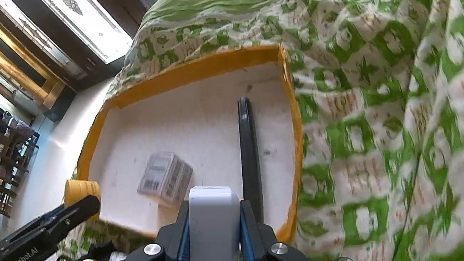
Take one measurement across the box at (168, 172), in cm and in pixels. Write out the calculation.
Physical size ≈ 5.0 cm
Edges: (157, 202), (176, 154)
Size in pixels = sqrt((176 - 157)^2 + (202 - 154)^2) = 52 px
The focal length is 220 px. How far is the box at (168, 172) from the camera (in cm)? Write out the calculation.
Distance from the camera = focal length * physical size / size in pixels = 220 * 5.0 / 52 = 21.2 cm
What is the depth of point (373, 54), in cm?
15.5
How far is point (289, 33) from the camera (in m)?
0.235
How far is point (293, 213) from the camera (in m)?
0.134
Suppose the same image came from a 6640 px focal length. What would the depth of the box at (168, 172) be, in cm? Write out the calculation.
Distance from the camera = focal length * physical size / size in pixels = 6640 * 5.0 / 52 = 638.5 cm
